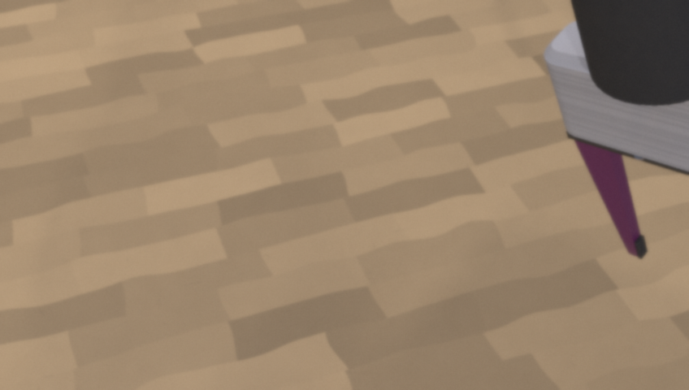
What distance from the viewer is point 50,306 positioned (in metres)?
0.640

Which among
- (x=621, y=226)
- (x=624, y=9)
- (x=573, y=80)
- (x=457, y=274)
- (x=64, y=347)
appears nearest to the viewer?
(x=624, y=9)

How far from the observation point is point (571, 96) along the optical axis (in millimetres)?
423

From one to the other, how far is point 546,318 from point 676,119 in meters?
0.278

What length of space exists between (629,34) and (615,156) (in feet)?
0.437

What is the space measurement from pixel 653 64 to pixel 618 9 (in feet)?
0.096

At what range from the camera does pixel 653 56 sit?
1.126 ft

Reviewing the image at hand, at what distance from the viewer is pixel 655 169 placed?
2.471 feet

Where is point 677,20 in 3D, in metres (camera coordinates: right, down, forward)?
(0.124, -0.065, 0.330)

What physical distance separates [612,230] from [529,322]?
123mm

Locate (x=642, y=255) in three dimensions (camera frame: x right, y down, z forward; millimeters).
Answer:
(173, 35, 513)

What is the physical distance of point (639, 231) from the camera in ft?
1.660

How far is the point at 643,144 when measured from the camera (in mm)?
411

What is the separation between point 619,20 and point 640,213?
408 millimetres

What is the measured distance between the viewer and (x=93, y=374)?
59.7cm

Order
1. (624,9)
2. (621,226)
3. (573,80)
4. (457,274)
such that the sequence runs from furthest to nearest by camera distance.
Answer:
(457,274) → (621,226) → (573,80) → (624,9)

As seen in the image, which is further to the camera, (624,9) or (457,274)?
(457,274)

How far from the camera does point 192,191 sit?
732 mm

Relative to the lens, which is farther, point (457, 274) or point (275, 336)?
point (457, 274)

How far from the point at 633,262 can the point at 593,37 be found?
35.8cm

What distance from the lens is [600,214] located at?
2.338 feet

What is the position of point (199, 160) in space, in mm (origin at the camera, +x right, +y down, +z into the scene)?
(-125, -30, 761)

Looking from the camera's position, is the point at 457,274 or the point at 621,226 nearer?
the point at 621,226
